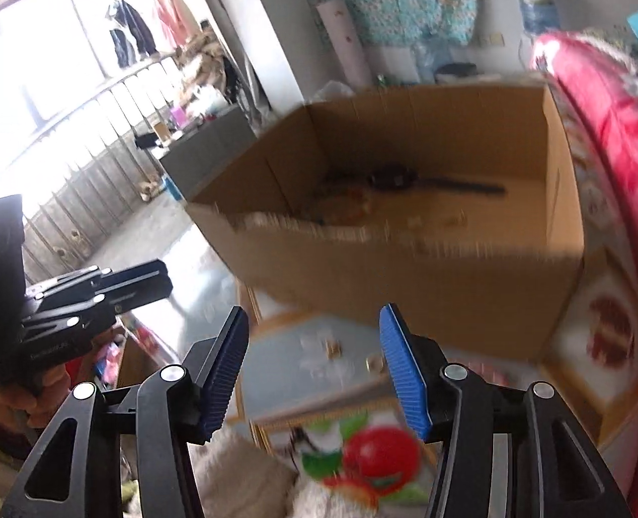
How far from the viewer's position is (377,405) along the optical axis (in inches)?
8.24

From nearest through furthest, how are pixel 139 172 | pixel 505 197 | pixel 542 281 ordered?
pixel 542 281 → pixel 505 197 → pixel 139 172

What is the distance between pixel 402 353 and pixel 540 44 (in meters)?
1.028

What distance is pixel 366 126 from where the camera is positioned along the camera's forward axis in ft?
1.177

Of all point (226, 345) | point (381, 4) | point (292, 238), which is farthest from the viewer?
point (381, 4)

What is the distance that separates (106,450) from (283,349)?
0.227 m

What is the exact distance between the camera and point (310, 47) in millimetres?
1756

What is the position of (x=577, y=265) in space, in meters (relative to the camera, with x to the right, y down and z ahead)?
(0.118, 0.005, 0.104)

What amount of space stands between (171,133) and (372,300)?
1.775 meters

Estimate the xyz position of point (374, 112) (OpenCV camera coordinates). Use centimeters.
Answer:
(6.7, -17.5, 33.7)

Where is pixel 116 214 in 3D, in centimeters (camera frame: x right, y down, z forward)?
(-164.3, -33.5, 211.0)

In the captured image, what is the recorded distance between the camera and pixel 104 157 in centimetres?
191.3

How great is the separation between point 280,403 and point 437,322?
143 millimetres

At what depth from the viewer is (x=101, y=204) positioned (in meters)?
1.990

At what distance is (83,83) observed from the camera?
158.3 centimetres

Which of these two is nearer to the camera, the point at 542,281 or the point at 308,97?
the point at 542,281

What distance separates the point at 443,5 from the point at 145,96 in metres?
2.385

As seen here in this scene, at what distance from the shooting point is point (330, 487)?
17.5cm

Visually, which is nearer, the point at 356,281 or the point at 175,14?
the point at 356,281

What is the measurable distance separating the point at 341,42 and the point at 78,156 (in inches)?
84.07

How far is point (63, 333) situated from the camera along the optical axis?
130 millimetres

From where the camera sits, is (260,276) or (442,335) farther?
(260,276)

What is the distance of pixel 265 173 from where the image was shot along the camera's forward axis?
347 millimetres
